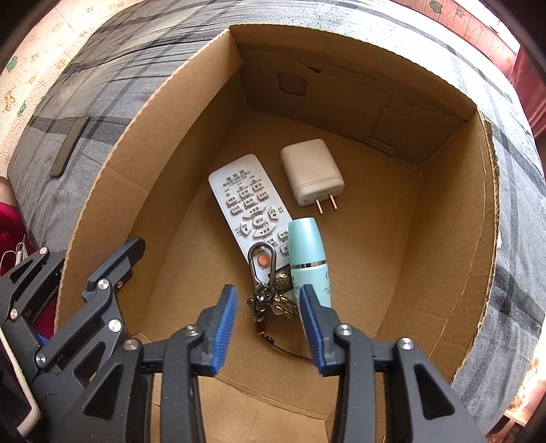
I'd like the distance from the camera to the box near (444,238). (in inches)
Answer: approximately 4.3 in
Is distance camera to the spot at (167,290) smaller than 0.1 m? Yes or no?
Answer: no
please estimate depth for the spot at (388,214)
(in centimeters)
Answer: approximately 17.4 cm
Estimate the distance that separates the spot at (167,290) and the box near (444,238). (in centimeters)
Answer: approximately 23.9 cm
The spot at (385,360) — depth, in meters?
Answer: approximately 0.063 m
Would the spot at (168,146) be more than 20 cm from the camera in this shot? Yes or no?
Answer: no
